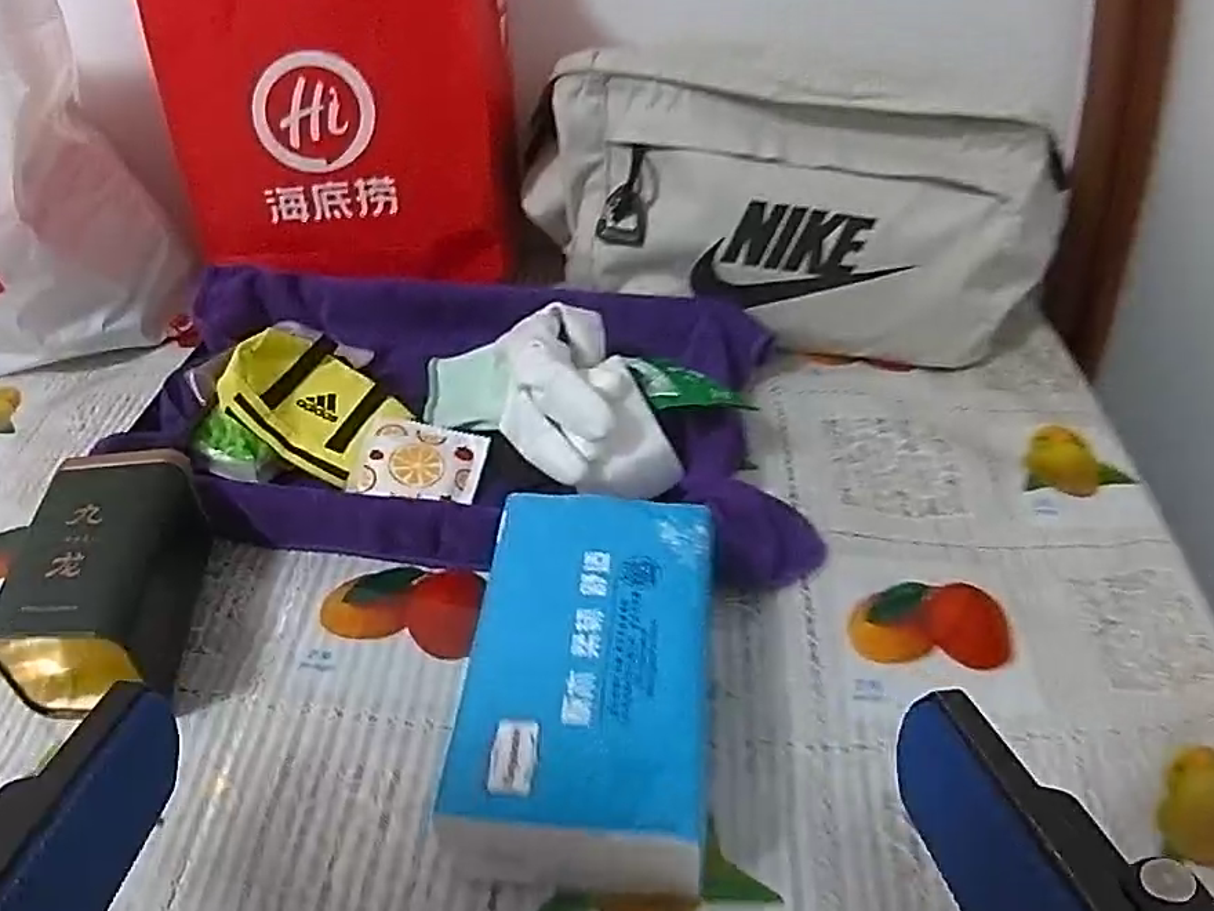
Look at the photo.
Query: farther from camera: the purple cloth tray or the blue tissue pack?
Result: The purple cloth tray.
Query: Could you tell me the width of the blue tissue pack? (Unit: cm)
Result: 8.5 cm.
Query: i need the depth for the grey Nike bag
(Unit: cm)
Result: 48.0 cm.
